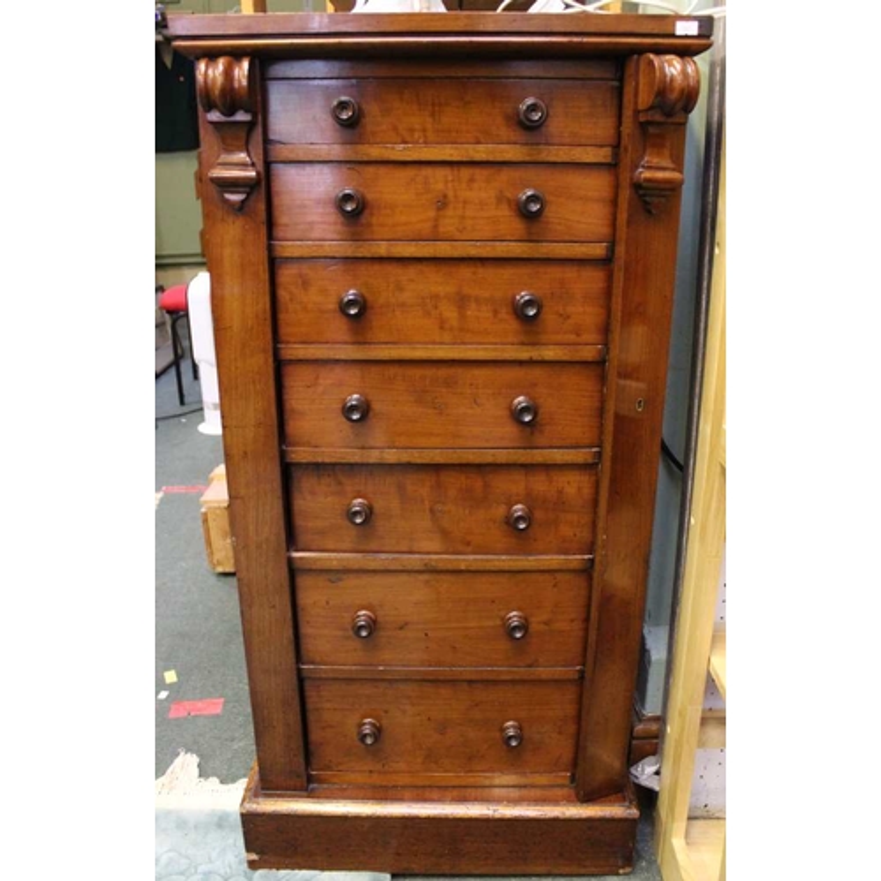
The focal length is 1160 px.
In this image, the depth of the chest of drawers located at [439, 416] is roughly 63.4 in.
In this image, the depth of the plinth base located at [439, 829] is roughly 69.4 in.
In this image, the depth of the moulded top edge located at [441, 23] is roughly 56.7 in.
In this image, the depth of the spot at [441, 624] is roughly 66.9 in.
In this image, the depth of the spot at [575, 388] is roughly 62.9 in.
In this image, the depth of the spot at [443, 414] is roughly 63.3 in.
